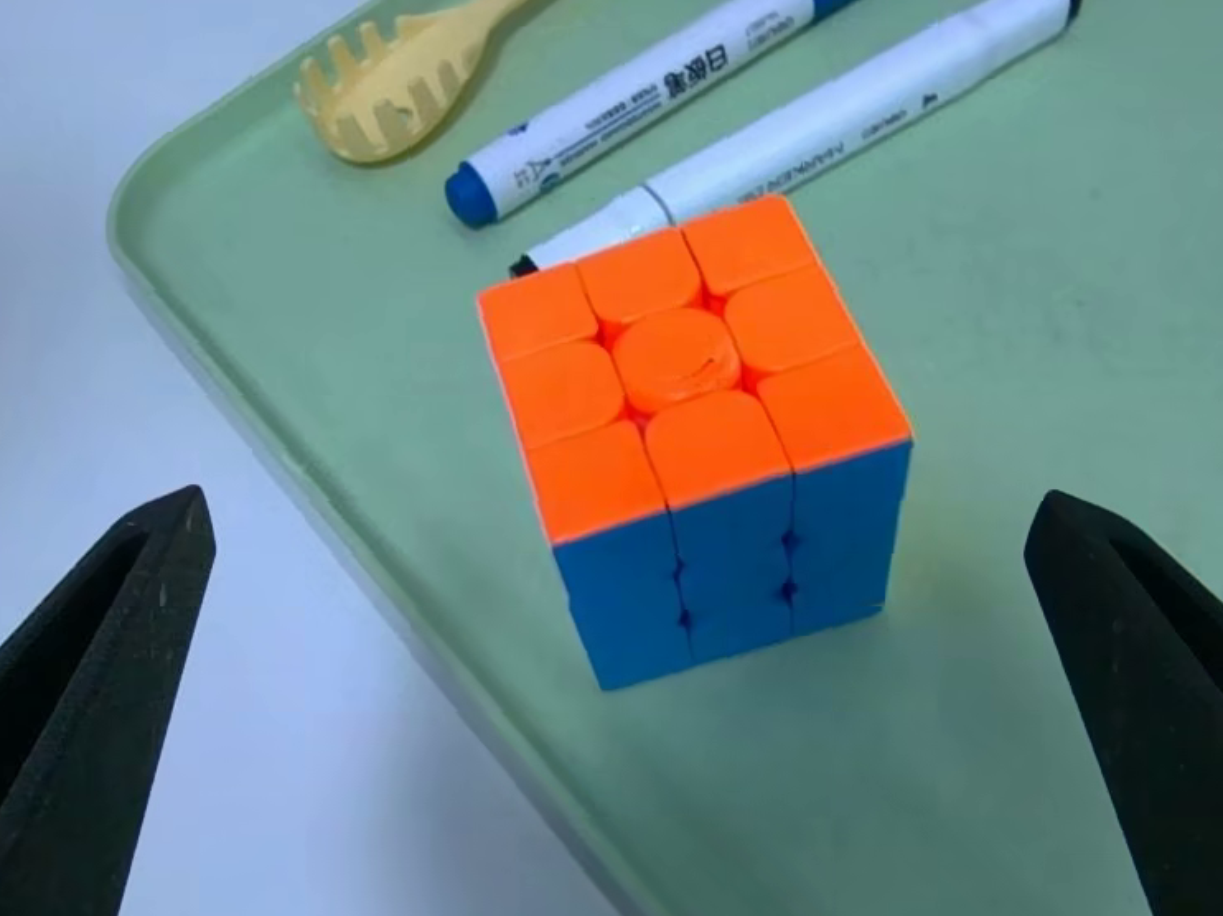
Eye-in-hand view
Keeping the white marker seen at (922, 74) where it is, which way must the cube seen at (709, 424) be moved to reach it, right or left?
right
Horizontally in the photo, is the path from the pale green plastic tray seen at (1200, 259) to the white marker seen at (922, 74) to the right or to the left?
left
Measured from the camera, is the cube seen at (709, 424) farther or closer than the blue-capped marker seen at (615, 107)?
closer
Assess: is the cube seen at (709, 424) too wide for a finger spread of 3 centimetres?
yep
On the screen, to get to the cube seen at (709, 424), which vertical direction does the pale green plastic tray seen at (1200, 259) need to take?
down
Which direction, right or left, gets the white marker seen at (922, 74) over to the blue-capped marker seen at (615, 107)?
left
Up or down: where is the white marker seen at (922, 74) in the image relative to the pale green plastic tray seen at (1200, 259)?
up
